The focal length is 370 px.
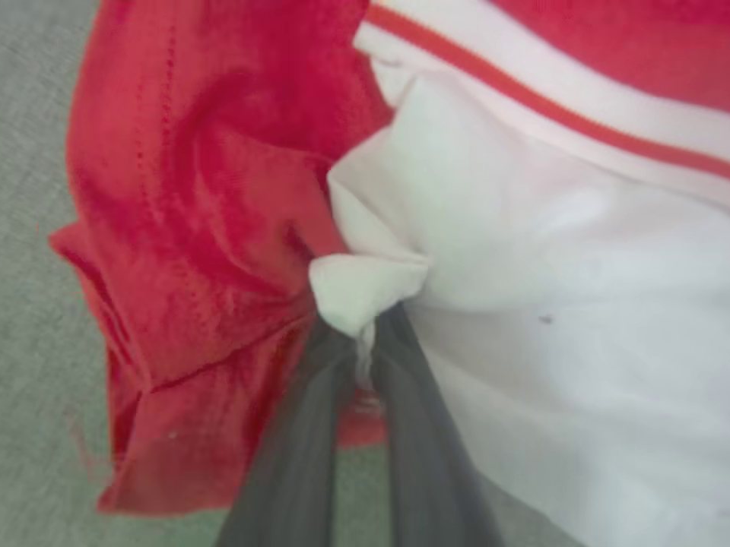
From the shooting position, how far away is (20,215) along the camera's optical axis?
3.21 inches

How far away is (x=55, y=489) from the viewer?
8.6cm

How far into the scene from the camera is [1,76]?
0.258ft

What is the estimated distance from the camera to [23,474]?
0.086m

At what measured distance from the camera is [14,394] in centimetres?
8.4

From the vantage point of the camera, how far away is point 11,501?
86 millimetres

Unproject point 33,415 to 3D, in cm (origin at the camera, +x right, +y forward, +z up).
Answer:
(-7.6, 8.4, -3.2)

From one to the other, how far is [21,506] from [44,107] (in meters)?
0.094

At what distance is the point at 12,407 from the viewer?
8.4 cm

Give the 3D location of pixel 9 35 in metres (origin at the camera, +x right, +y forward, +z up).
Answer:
(-0.081, 0.079, 0.054)

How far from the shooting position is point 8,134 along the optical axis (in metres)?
0.080

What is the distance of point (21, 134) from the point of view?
0.081 meters

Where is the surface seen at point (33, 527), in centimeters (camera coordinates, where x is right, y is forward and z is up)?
(-8.0, 8.7, -6.1)
